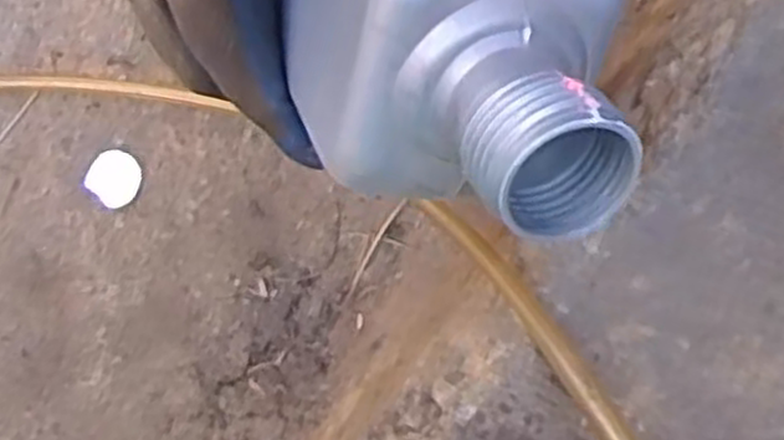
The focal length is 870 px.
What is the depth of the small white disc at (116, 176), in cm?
49.7
